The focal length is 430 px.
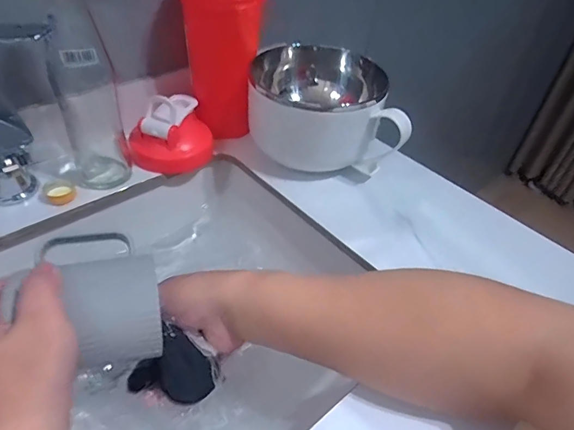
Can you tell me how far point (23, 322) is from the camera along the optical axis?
270 millimetres

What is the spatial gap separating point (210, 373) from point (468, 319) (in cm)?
20.7

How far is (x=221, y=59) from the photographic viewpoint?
1.498 ft

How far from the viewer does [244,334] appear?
1.133 ft

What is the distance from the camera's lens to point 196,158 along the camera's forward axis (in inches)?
19.46

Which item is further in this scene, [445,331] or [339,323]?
[339,323]

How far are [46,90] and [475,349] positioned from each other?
45.4cm

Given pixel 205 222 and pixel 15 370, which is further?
pixel 205 222

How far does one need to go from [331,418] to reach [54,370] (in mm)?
181

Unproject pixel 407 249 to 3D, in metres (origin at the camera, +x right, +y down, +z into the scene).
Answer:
(0.120, 0.034, 0.423)

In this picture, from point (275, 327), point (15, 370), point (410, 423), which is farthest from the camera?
point (275, 327)

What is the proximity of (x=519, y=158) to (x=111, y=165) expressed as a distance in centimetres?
182.5

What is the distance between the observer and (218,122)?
0.504 meters

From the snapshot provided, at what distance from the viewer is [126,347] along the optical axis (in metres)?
0.315

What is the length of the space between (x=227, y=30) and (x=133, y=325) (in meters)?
0.299

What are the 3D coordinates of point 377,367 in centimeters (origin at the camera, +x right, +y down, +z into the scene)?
(6.3, 10.6, 29.7)

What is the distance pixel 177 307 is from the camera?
1.144ft

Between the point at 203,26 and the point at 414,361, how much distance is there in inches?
14.63

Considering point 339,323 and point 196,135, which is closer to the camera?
point 339,323

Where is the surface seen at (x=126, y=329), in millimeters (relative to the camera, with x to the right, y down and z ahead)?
(-119, 85, 316)

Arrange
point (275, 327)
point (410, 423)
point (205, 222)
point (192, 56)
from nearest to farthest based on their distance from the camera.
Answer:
point (410, 423) → point (275, 327) → point (192, 56) → point (205, 222)

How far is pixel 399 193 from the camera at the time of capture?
0.474 meters

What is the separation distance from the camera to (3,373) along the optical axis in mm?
246
